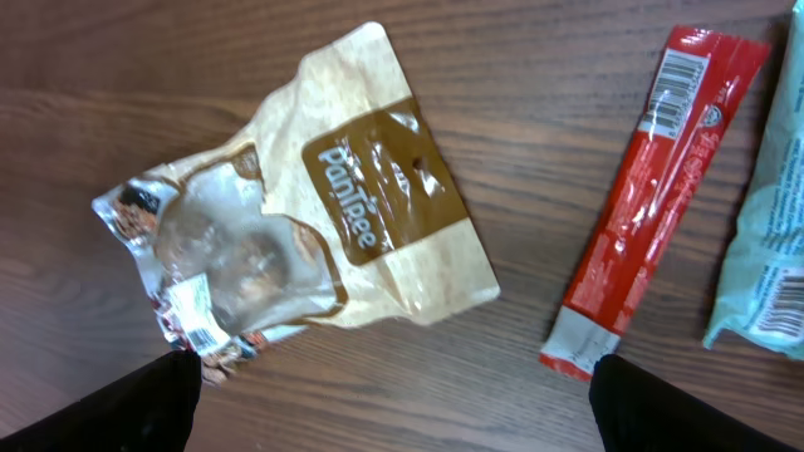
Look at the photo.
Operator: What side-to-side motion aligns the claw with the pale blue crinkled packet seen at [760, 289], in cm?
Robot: It's 13 cm to the right.
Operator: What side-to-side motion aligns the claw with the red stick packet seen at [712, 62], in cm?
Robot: It's 12 cm to the right.
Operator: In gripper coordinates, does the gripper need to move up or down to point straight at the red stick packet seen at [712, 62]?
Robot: Shift up.
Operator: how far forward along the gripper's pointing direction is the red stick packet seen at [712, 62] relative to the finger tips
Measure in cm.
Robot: Approximately 10 cm.
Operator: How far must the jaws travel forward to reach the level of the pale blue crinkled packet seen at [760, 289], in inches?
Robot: Roughly 2 in.
